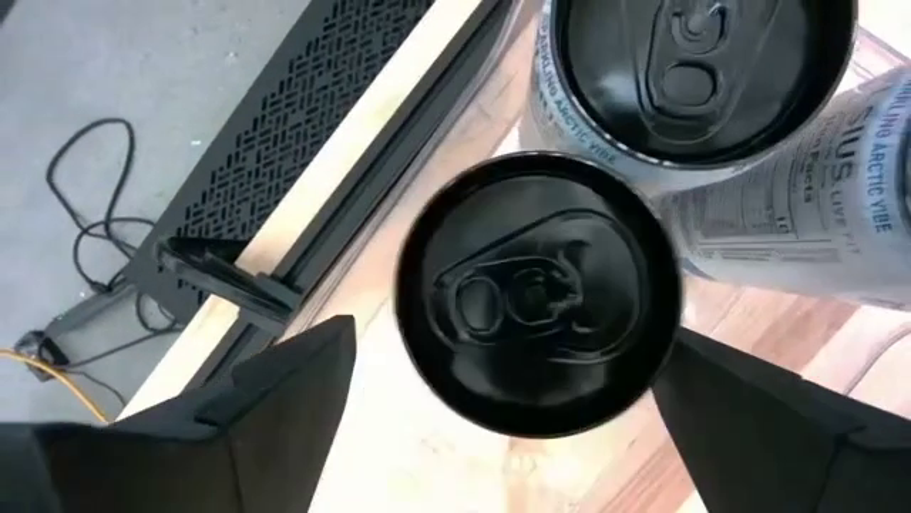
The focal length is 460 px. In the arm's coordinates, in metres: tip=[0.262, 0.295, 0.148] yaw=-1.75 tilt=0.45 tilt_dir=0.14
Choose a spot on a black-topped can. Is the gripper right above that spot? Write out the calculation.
Black-topped can: pixel (538, 297)
Spot straight below the gripper: (502, 340)
Offset right in the picture ~ 0.008 m
Offset up in the picture ~ 0.010 m
Picture right, in the arm's axes = (cos(yaw), sin(yaw)) = (cos(-1.75), sin(-1.75)) = (-0.178, -0.984)
Picture up, in the arm's axes = (-sin(yaw), cos(yaw)) = (0.984, -0.178)
Move = offset right * picture right + offset up * picture up = 0.008 * (-0.178, -0.984) + 0.010 * (0.984, -0.178) = (0.008, -0.010) m
Target = tip + move = (0.262, 0.295) + (0.008, -0.010) = (0.270, 0.285) m
Length of the move = sqrt(0.008**2 + (-0.010)**2) = 0.013 m
Lined up (within 0.02 m)? 0.013 < 0.02, so yes
